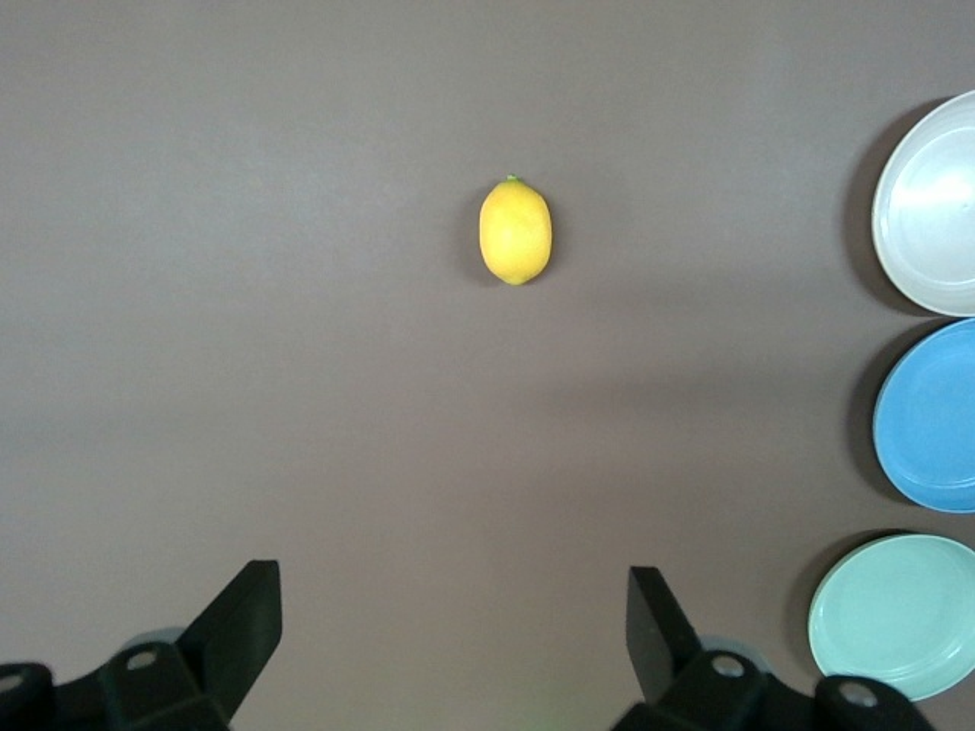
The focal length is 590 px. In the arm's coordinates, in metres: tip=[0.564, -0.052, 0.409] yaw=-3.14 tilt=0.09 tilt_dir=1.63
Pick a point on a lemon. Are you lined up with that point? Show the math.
Lemon: at (515, 221)
Spot straight below the gripper: (479, 360)
Error right in the image ≈ 0.034 m
Error up in the image ≈ 0.125 m
Image right, in the arm's axes = (cos(yaw), sin(yaw)) = (cos(-3.14), sin(-3.14)) = (-1.000, -0.002)
Image up, in the arm's axes = (-sin(yaw), cos(yaw)) = (0.002, -1.000)
Move = error right × image right + error up × image up = 0.034 × (-1.000, -0.002) + 0.125 × (0.002, -1.000) = (-0.034, -0.125) m
Target = tip + move = (0.564, -0.052) + (-0.034, -0.125) = (0.530, -0.177) m
Length of the move = √((-0.034)² + (-0.125)²) = 0.130 m
Lined up (within 0.02 m)? 0.130 ≥ 0.02, so no
